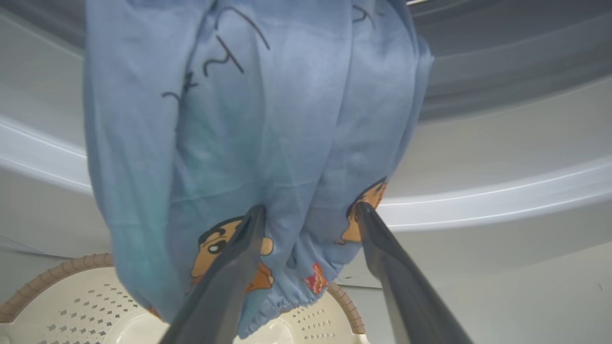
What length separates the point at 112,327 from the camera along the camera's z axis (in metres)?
0.246

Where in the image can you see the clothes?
[249,119]

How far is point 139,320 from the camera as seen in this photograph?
0.263 metres

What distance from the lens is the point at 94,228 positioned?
20.0 cm

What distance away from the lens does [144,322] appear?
264mm
